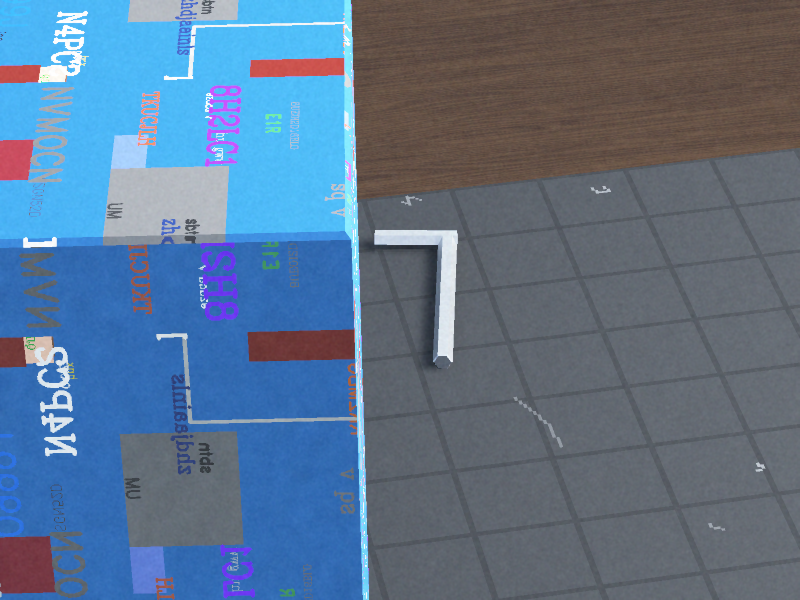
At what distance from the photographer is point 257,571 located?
1.361 ft

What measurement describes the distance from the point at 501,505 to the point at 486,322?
0.216 feet

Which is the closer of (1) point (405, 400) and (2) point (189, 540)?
(2) point (189, 540)

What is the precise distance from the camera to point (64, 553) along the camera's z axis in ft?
1.354

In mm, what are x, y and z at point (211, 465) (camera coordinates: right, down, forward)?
(-25, 22, 404)

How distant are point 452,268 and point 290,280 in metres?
0.313

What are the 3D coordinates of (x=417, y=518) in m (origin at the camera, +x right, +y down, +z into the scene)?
(0.004, 0.045, 0.631)

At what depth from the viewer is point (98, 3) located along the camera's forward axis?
17.06 inches

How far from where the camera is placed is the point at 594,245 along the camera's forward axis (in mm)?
712

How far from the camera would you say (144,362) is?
39.5 cm

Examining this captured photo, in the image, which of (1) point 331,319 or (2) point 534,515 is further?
(2) point 534,515

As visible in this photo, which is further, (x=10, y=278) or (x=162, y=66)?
(x=162, y=66)

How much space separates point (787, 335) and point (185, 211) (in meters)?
0.315

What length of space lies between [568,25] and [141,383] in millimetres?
1947

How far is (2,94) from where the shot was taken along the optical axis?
16.27 inches

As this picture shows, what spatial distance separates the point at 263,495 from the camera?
1.337ft

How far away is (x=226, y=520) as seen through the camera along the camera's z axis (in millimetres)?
410
